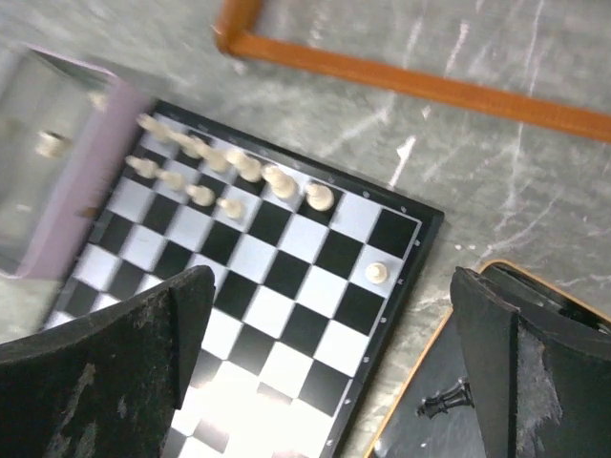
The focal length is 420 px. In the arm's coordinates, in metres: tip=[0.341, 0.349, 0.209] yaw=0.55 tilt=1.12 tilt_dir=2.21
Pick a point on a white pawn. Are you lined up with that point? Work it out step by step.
White pawn: pixel (318, 193)
Going straight down, the gripper lands at: (381, 305)
Offset right in the picture ≈ -0.046 m
Offset up in the picture ≈ 0.084 m
Picture right, in the arm's axes = (cos(yaw), sin(yaw)) = (cos(0.55), sin(0.55)) = (0.853, 0.523)
Picture up, in the arm's axes = (-sin(yaw), cos(yaw)) = (-0.523, 0.853)
Move = offset right × picture right + offset up × picture up = -0.046 × (0.853, 0.523) + 0.084 × (-0.523, 0.853) = (-0.083, 0.048) m
Goal = tip + move = (0.341, 0.349) + (-0.083, 0.048) = (0.258, 0.397) m
Length of the move = √((-0.083)² + 0.048²) = 0.096 m
Lined up (within 0.02 m)? 0.096 ≥ 0.02, so no
